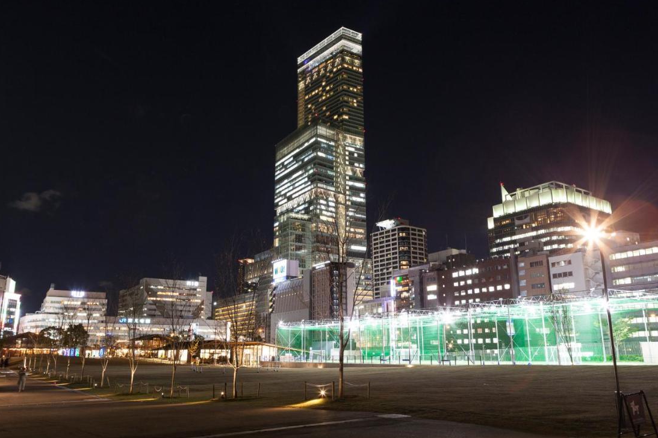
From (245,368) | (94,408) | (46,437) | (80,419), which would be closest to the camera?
(46,437)

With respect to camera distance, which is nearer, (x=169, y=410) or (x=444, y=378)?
(x=169, y=410)

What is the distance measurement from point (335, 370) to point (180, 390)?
85.2ft

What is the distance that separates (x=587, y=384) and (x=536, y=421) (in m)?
14.3

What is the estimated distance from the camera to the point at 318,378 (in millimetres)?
42214

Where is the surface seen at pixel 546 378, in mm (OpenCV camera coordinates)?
(14531, 10750, 31634)

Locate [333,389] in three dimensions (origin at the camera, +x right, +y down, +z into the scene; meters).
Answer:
(0.22, 8.18, 22.37)

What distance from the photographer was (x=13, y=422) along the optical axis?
56.1ft

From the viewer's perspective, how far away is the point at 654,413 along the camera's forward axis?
15.3 meters

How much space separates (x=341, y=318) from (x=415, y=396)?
5.21 m

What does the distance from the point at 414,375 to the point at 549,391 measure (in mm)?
19152

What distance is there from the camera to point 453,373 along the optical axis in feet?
133

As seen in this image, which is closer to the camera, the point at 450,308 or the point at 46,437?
the point at 46,437

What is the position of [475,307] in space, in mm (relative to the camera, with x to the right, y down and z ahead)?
(23624, 14331, 76096)

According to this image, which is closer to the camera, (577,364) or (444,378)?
(444,378)

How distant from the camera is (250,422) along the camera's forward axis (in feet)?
51.7

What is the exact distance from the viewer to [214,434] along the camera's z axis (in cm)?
1341

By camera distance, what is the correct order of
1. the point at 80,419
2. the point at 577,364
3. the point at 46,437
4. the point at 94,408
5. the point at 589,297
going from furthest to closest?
the point at 589,297
the point at 577,364
the point at 94,408
the point at 80,419
the point at 46,437

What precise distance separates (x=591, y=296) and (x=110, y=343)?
230 ft

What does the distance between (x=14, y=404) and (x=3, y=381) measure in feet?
96.3

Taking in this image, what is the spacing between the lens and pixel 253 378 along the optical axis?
46.3 m

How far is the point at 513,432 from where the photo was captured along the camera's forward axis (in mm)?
13004

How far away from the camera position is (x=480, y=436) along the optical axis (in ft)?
41.5
